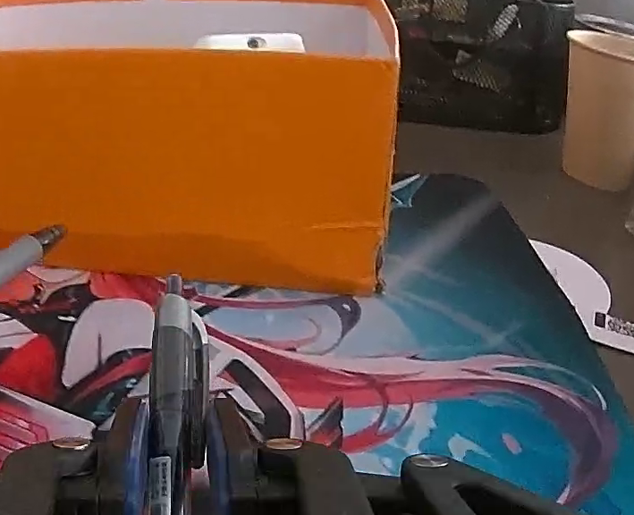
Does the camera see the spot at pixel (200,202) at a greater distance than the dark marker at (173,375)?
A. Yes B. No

A

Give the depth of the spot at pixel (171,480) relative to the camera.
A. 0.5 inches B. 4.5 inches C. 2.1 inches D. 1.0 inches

B

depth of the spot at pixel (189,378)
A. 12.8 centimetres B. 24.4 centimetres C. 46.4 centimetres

A

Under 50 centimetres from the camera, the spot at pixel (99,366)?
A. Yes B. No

A

